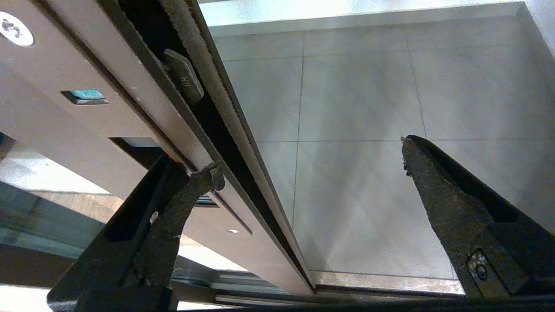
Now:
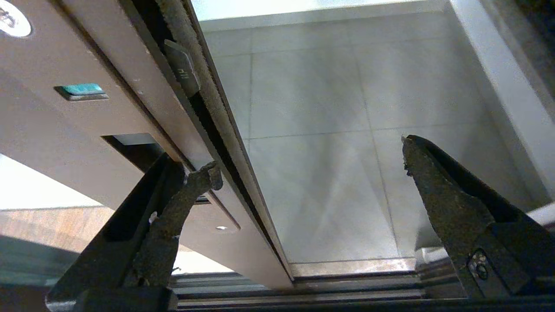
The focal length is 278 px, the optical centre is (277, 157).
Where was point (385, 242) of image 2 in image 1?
[438, 261]
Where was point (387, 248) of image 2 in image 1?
[440, 268]
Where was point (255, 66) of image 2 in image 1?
[306, 68]
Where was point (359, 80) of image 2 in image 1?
[416, 87]
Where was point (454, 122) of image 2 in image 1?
[524, 137]
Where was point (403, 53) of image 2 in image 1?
[466, 60]
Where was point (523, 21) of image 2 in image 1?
out of view
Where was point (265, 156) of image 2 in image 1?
[313, 160]
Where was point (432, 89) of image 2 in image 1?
[499, 99]
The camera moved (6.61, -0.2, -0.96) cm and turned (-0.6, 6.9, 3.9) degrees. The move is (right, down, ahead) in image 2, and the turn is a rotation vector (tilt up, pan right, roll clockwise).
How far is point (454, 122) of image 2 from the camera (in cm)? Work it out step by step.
Same point in image 1: (524, 137)
Lens distortion: too large to triangulate
Depth by eye ~ 128.9 cm
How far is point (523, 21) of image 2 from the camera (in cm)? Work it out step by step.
Same point in image 1: out of view, so can't triangulate
Depth by eye ~ 105.5 cm
